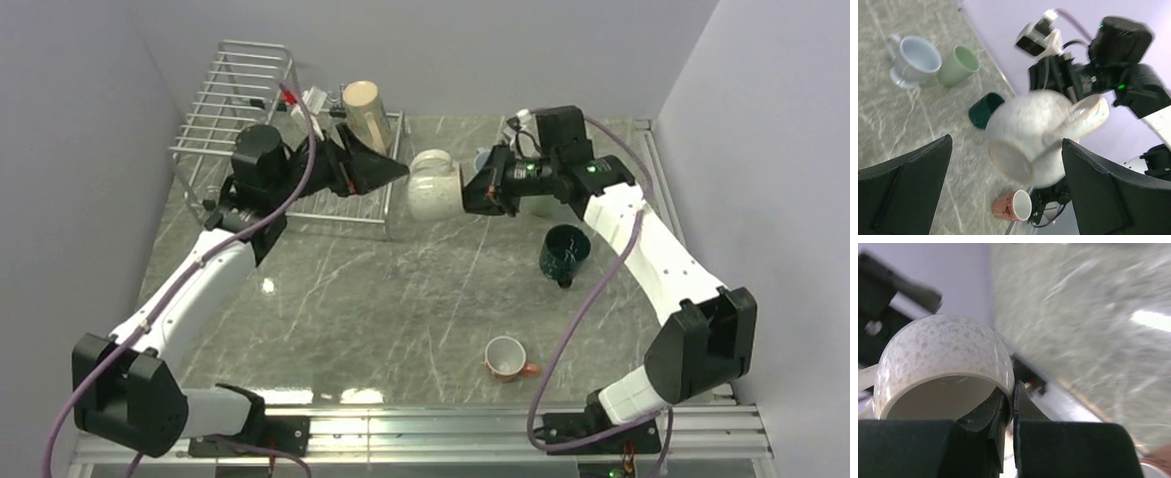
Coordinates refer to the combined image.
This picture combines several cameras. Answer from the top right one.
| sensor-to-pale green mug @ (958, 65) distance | 46.4 cm |
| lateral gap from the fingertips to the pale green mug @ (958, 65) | 13.3 cm to the left |
